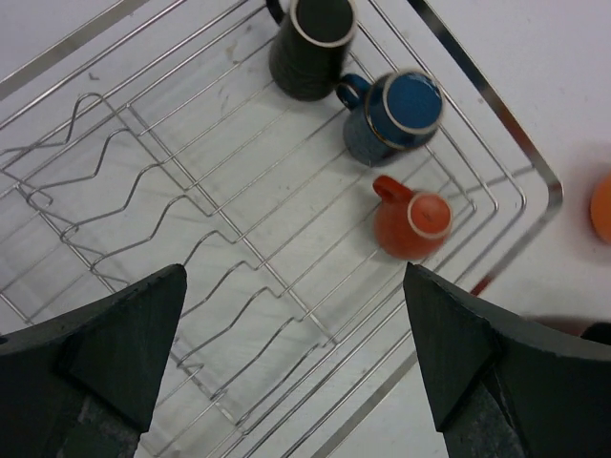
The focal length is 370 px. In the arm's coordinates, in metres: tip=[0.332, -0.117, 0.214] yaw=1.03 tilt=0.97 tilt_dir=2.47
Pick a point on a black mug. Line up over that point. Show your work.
Black mug: at (310, 47)
Going straight down, the gripper lands at: (256, 282)
Error right in the image ≈ 0.027 m
Error up in the image ≈ 0.168 m
Image right, in the arm's axes = (cos(yaw), sin(yaw)) = (cos(1.03), sin(1.03)) = (0.515, 0.857)
Image up, in the arm's axes = (-sin(yaw), cos(yaw)) = (-0.857, 0.515)
Move = error right × image right + error up × image up = 0.027 × (0.515, 0.857) + 0.168 × (-0.857, 0.515) = (-0.130, 0.110) m
New position = tip + move = (0.332, -0.117) + (-0.130, 0.110) = (0.202, -0.007) m
Length of the move = √((-0.130)² + 0.110²) = 0.170 m
Lined up already (within 0.02 m)? 0.170 ≥ 0.02, so no
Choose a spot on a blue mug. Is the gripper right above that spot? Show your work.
Blue mug: at (395, 112)
Going straight down, the gripper lands at: (256, 282)
Error right in the image ≈ 0.089 m
Error up in the image ≈ 0.124 m
Image right, in the arm's axes = (cos(yaw), sin(yaw)) = (cos(1.03), sin(1.03)) = (0.515, 0.857)
Image up, in the arm's axes = (-sin(yaw), cos(yaw)) = (-0.857, 0.515)
Move = error right × image right + error up × image up = 0.089 × (0.515, 0.857) + 0.124 × (-0.857, 0.515) = (-0.060, 0.140) m
New position = tip + move = (0.332, -0.117) + (-0.060, 0.140) = (0.272, 0.023) m
Length of the move = √((-0.060)² + 0.140²) = 0.152 m
Lined up (within 0.02 m)? 0.152 ≥ 0.02, so no
